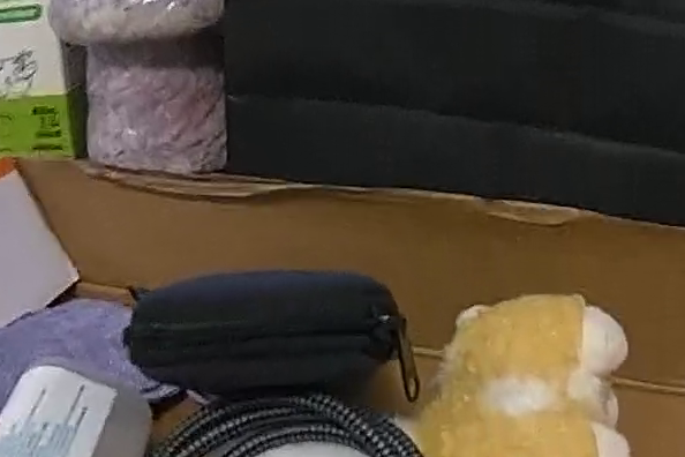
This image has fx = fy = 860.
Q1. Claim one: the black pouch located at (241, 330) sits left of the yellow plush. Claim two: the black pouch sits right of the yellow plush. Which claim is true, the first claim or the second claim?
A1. The first claim

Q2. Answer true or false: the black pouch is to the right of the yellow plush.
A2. False

